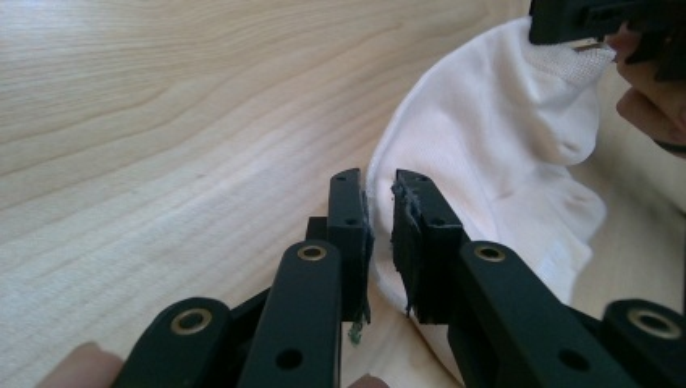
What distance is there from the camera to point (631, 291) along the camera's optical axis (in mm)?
206

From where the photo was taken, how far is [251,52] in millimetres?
151

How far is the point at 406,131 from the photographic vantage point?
12.2 centimetres

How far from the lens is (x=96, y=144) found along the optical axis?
0.105 meters

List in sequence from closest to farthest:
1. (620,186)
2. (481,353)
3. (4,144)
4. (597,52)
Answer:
(481,353)
(4,144)
(597,52)
(620,186)

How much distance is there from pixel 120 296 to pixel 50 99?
0.210 feet

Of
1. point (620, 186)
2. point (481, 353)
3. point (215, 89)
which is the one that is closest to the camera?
point (481, 353)

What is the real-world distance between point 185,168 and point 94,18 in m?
0.066

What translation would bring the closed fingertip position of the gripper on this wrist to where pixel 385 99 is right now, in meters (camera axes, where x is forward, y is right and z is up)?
(0.068, 0.012, 0.051)

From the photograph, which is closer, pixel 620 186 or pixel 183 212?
pixel 183 212

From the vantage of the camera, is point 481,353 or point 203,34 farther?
point 203,34

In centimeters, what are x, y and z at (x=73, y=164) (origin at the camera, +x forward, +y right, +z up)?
(10.0, -7.7, 0.9)

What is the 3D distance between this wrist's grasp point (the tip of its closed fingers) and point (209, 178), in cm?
5.5

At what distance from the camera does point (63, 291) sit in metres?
0.086

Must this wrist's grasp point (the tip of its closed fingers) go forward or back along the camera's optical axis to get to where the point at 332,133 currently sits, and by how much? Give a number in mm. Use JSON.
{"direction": "forward", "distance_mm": 40}

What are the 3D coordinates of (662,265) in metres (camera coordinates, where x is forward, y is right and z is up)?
(0.240, 0.219, -0.049)

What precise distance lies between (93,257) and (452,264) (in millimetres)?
91

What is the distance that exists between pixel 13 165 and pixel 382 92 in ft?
0.479

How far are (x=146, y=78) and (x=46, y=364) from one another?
0.296 feet

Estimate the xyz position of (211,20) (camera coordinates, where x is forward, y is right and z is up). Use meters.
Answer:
(0.148, -0.056, 0.074)

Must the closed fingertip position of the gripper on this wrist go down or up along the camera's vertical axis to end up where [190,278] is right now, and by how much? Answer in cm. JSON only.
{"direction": "down", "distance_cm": 2.2}

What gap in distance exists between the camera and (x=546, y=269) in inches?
6.70

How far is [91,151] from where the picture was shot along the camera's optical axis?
0.340 feet

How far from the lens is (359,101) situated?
17.0cm

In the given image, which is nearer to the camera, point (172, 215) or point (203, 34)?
point (172, 215)

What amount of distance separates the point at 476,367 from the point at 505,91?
0.470 ft

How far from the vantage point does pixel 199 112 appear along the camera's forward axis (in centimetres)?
12.6
